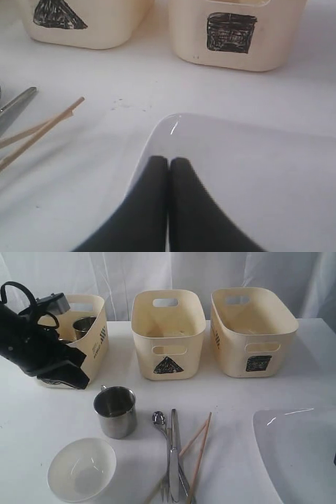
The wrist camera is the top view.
The off-center distance of the large white square plate at pixel <286, 188> from the gripper centerline is 10.7 centimetres to the right.
In the camera picture, the vertical way to aim at the large white square plate at pixel <286, 188> is down.
The forward distance from the fingertips along the approach axis to the large white square plate at pixel <286, 188> is 16.5 centimetres.
